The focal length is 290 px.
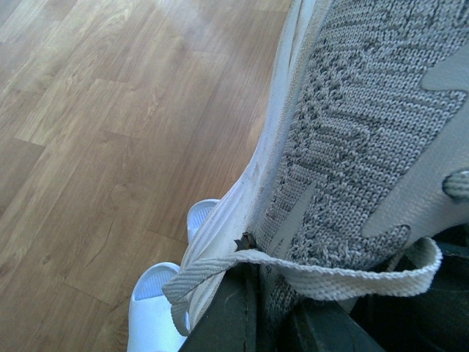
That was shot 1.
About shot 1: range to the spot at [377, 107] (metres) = 0.07
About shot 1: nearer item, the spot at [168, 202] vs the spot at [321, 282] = spot at [321, 282]
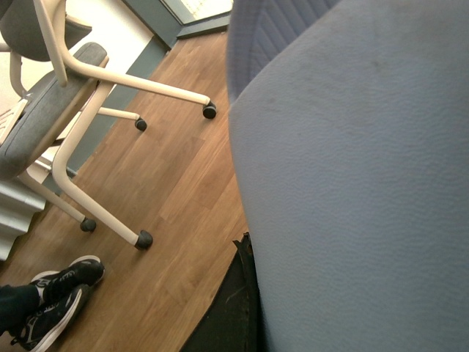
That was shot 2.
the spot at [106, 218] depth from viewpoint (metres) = 0.76
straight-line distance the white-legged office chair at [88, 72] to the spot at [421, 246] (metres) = 0.71
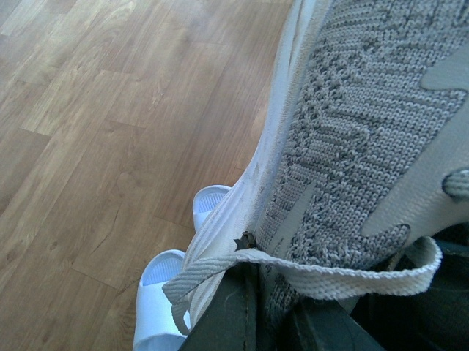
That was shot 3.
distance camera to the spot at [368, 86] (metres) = 0.07
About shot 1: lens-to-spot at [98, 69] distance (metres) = 0.77
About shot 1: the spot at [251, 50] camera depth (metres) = 0.66
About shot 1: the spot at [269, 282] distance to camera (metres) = 0.07
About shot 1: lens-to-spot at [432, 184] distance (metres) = 0.06
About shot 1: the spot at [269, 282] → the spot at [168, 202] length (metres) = 0.51
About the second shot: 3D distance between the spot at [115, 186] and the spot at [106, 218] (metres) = 0.46
